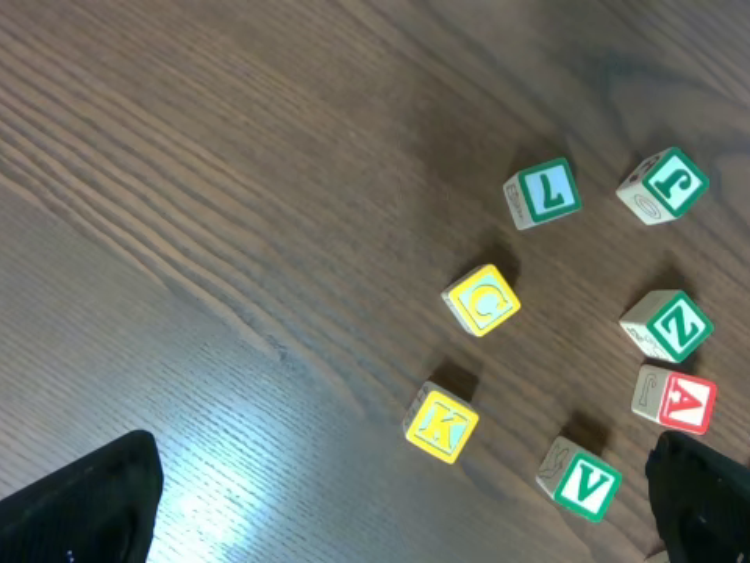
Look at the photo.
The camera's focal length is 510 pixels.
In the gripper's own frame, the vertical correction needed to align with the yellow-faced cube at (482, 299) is 57 mm down.
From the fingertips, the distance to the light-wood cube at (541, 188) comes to 217 mm.
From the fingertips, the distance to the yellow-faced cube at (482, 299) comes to 187 mm.
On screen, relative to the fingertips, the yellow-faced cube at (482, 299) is higher.
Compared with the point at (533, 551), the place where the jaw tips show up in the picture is higher.
